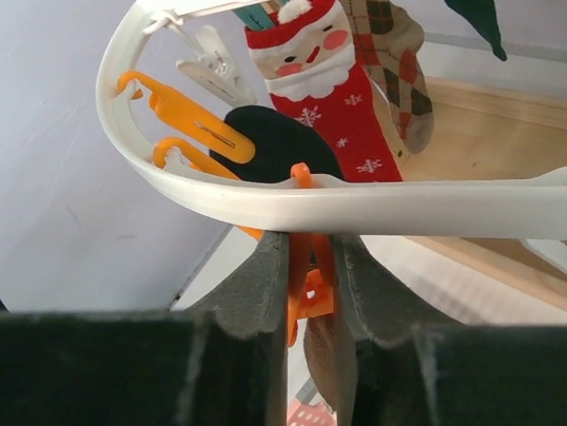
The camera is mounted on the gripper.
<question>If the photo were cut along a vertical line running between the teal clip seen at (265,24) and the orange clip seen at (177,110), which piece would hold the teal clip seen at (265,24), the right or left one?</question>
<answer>Right</answer>
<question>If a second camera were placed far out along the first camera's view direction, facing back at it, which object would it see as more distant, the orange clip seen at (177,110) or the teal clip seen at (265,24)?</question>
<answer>The orange clip</answer>
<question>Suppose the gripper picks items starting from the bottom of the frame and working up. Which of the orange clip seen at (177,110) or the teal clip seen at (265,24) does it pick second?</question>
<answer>The teal clip</answer>
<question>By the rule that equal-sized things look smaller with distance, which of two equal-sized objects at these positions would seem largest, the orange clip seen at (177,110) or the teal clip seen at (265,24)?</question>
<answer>The orange clip</answer>
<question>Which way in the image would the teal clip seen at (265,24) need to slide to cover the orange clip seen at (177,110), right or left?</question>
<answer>Left</answer>
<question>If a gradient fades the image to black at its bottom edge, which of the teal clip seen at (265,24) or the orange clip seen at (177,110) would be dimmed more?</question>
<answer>The orange clip</answer>
